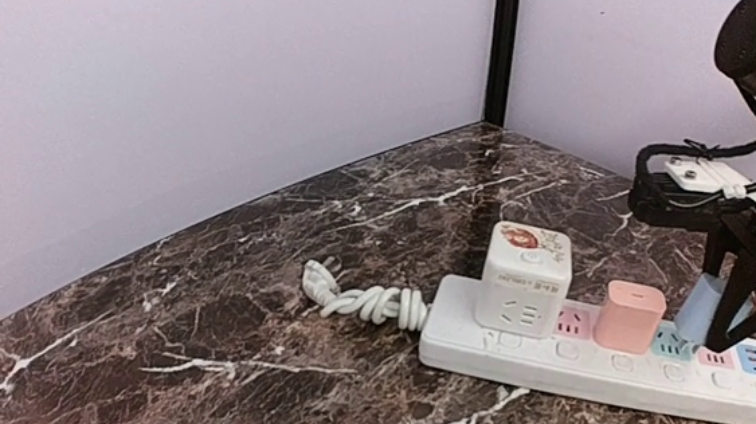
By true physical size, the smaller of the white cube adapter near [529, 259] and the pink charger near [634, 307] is the pink charger.
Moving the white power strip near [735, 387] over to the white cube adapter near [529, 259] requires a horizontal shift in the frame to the left.
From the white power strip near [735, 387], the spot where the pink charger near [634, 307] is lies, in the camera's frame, 4 in left, 2 in up and 0 in forward.
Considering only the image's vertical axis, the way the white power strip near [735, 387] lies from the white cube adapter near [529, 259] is down.
